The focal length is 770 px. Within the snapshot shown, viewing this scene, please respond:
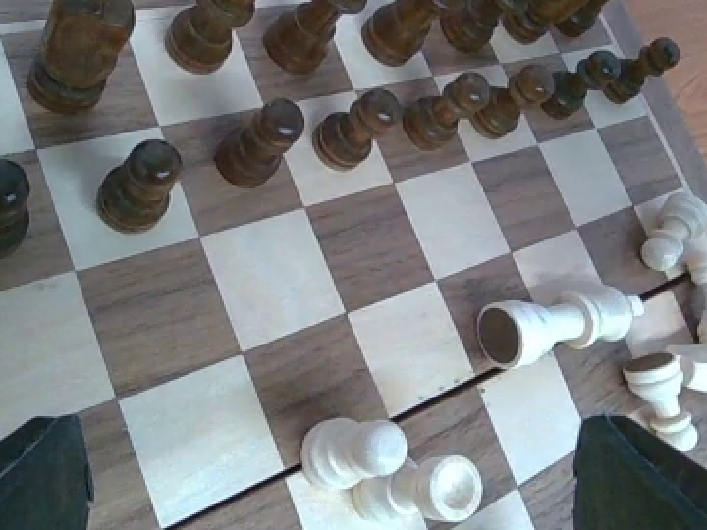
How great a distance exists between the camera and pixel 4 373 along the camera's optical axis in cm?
15.6

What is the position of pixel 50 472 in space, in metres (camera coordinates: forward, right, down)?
(0.085, -0.033, 0.023)

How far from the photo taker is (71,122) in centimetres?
17.6

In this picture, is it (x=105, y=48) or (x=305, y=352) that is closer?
(x=105, y=48)

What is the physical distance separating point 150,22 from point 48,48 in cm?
4.3

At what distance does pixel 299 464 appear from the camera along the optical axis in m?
0.182

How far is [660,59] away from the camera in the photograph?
25.7cm

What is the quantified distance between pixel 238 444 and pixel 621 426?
0.107 m

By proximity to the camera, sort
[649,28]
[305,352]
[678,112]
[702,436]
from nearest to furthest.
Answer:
[305,352] → [702,436] → [678,112] → [649,28]

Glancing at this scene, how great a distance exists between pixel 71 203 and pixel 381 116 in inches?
3.03

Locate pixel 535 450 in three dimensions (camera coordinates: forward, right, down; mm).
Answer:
(217, 49, 50)

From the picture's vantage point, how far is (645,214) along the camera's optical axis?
0.267 metres

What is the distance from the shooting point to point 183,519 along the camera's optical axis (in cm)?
16.7

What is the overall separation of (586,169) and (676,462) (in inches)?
7.59

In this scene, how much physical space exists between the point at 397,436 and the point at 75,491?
0.273ft

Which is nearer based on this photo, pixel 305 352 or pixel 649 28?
pixel 305 352

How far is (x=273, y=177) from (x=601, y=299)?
101 mm

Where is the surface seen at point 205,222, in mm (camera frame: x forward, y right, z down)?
(186, -36, -11)

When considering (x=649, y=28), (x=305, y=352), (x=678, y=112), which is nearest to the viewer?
(x=305, y=352)

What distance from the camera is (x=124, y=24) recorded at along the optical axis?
0.151 metres

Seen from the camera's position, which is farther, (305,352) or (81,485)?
(305,352)

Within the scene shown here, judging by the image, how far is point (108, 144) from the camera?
180 millimetres

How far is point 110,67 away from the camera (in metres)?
0.164
